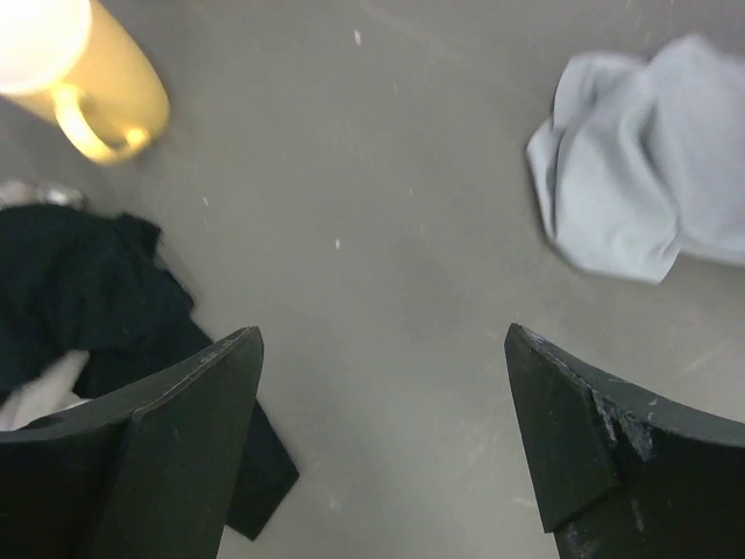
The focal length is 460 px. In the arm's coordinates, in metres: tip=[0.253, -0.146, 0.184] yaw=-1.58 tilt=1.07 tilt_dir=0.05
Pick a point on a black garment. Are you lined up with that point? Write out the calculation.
Black garment: pixel (84, 285)
Spot straight below the gripper: (410, 354)
Gap right in the image ≈ -0.200 m
Gap up in the image ≈ 0.042 m
Image right, in the arm's axes = (cos(yaw), sin(yaw)) = (cos(-1.58), sin(-1.58)) = (-0.009, -1.000)
Image up, in the arm's axes = (-sin(yaw), cos(yaw)) = (1.000, -0.009)
Move = gap right × image right + gap up × image up = -0.200 × (-0.009, -1.000) + 0.042 × (1.000, -0.009) = (0.044, 0.200) m
Goal = tip + move = (0.253, -0.146) + (0.044, 0.200) = (0.297, 0.054) m
Length of the move = √(0.044² + 0.200²) = 0.205 m
Lined up (within 0.02 m)? 0.205 ≥ 0.02, so no
